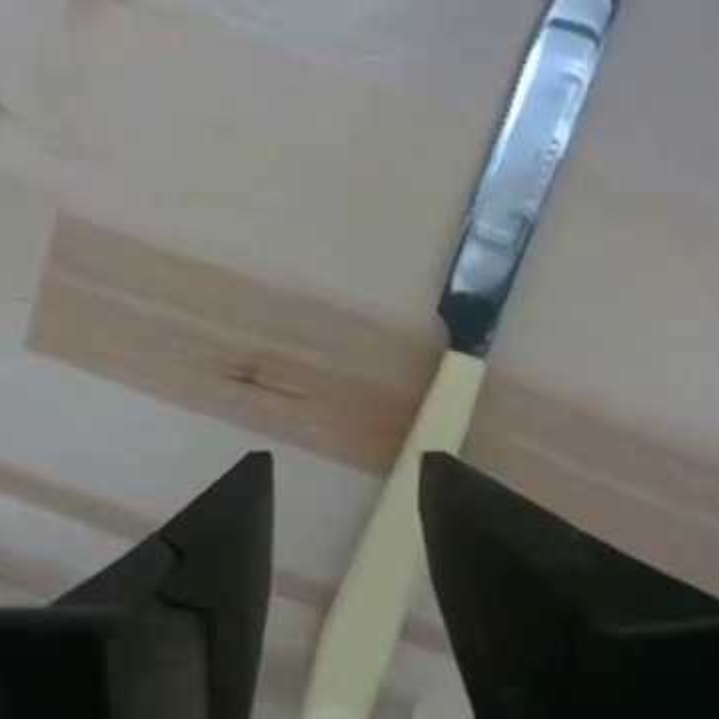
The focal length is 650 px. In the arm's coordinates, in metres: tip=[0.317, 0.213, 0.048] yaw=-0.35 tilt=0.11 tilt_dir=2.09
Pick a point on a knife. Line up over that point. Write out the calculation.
Knife: at (522, 162)
Spot straight below the gripper: (346, 376)
Offset right in the picture ≈ 0.037 m
Offset up in the picture ≈ 0.051 m
Picture right, in the arm's axes = (cos(yaw), sin(yaw)) = (cos(-0.35), sin(-0.35)) = (0.939, -0.343)
Picture up, in the arm's axes = (-sin(yaw), cos(yaw)) = (0.343, 0.939)
Move = offset right × picture right + offset up × picture up = 0.037 × (0.939, -0.343) + 0.051 × (0.343, 0.939) = (0.052, 0.035) m
Goal = tip + move = (0.317, 0.213) + (0.052, 0.035) = (0.369, 0.248) m
Distance to move = √(0.052² + 0.035²) = 0.063 m
Lined up already (within 0.02 m)? 0.063 ≥ 0.02, so no
